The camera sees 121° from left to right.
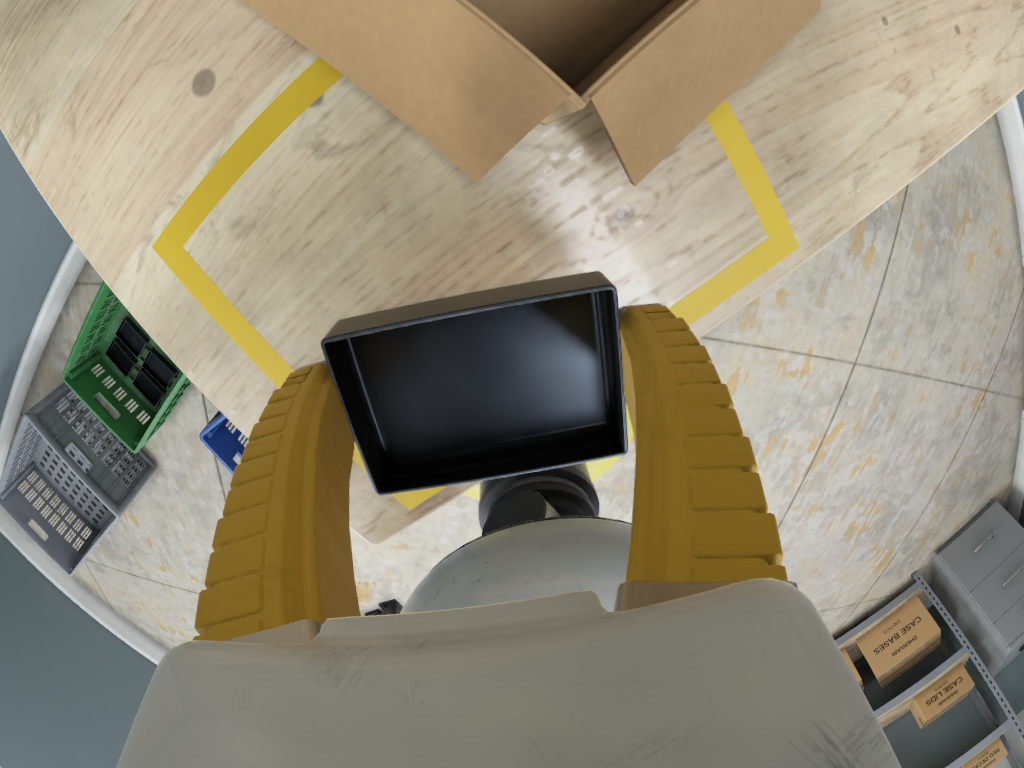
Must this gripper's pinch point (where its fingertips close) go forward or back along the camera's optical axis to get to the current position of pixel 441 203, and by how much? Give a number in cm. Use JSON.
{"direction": "forward", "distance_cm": 5.0}

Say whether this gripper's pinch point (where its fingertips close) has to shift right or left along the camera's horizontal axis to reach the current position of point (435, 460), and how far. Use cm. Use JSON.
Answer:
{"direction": "left", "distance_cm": 1.9}

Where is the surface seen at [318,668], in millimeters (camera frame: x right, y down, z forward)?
(-21, 31, 44)

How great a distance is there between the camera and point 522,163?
0.693 ft

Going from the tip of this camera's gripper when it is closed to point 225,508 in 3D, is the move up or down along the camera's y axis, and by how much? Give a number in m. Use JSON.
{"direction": "down", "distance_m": 0.031}

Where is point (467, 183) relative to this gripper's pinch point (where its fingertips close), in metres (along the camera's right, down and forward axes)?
(-0.010, -0.090, 0.046)

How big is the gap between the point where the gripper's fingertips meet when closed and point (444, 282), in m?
0.09

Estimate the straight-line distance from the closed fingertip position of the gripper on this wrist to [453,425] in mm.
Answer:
28

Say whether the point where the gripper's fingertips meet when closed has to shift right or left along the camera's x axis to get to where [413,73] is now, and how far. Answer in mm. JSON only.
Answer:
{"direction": "left", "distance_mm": 23}

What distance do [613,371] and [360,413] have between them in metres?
0.09

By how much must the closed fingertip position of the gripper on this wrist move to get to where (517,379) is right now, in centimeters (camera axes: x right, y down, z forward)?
(1.3, 0.3, 0.9)

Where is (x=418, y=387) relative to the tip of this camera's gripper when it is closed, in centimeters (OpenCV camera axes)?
(-2.3, 0.6, 0.8)

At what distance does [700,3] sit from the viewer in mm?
111

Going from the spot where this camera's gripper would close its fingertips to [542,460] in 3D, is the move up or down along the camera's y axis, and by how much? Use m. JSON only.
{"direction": "down", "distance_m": 0.032}

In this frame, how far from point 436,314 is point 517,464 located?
64mm

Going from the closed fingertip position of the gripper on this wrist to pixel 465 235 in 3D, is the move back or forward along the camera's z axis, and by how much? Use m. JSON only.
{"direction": "forward", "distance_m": 0.058}

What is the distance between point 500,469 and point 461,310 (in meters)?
0.06

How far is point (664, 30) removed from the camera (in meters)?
0.12

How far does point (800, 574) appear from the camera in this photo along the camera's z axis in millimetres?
1604

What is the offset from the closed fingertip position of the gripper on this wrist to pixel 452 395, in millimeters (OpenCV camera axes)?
(-11, 9, 10)
